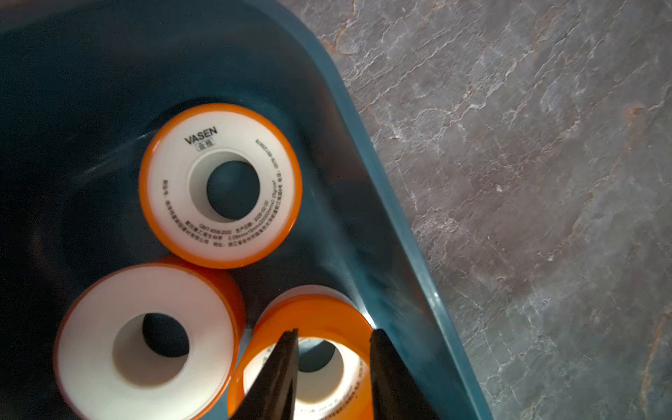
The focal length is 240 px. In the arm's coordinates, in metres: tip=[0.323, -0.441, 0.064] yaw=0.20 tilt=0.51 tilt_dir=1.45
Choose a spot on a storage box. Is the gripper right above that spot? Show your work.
Storage box: at (400, 232)
Where the gripper would land: (332, 338)
Offset right in the image ≈ 0.021 m
Offset up in the image ≈ 0.043 m
Image right, in the arm's axes = (cos(yaw), sin(yaw)) = (cos(0.20), sin(0.20)) = (0.980, 0.199)
Image up, in the arm's axes = (-sin(yaw), cos(yaw)) = (-0.199, 0.980)
Move = offset right * image right + offset up * image up = 0.021 * (0.980, 0.199) + 0.043 * (-0.199, 0.980) = (0.012, 0.046) m
New position = tip + move = (0.323, -0.441) + (0.012, 0.046) = (0.335, -0.395) m
Length of the move = sqrt(0.012^2 + 0.046^2) = 0.048 m
Lined up (within 0.02 m)? 0.048 >= 0.02, so no
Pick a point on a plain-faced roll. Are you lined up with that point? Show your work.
Plain-faced roll: at (146, 341)
Where the gripper would land: (332, 338)
Offset right in the image ≈ -0.090 m
Offset up in the image ≈ -0.013 m
Image right, in the arm's axes = (cos(yaw), sin(yaw)) = (cos(0.20), sin(0.20)) = (0.980, 0.199)
Image up, in the arm's axes = (-sin(yaw), cos(yaw)) = (-0.199, 0.980)
Move = offset right * image right + offset up * image up = -0.090 * (0.980, 0.199) + (-0.013) * (-0.199, 0.980) = (-0.086, -0.031) m
New position = tip + move = (0.323, -0.441) + (-0.086, -0.031) = (0.237, -0.472) m
Length of the move = sqrt((-0.086)^2 + (-0.031)^2) = 0.091 m
Lined up (within 0.02 m)? 0.091 >= 0.02, so no
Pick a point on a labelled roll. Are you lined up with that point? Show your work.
Labelled roll: at (219, 184)
Where the gripper would land: (332, 338)
Offset right in the image ≈ -0.055 m
Offset up in the image ≈ 0.063 m
Image right, in the arm's axes = (cos(yaw), sin(yaw)) = (cos(0.20), sin(0.20)) = (0.980, 0.199)
Image up, in the arm's axes = (-sin(yaw), cos(yaw)) = (-0.199, 0.980)
Move = offset right * image right + offset up * image up = -0.055 * (0.980, 0.199) + 0.063 * (-0.199, 0.980) = (-0.066, 0.051) m
New position = tip + move = (0.323, -0.441) + (-0.066, 0.051) = (0.257, -0.390) m
Length of the move = sqrt((-0.066)^2 + 0.051^2) = 0.083 m
Lined up (within 0.02 m)? 0.083 >= 0.02, so no
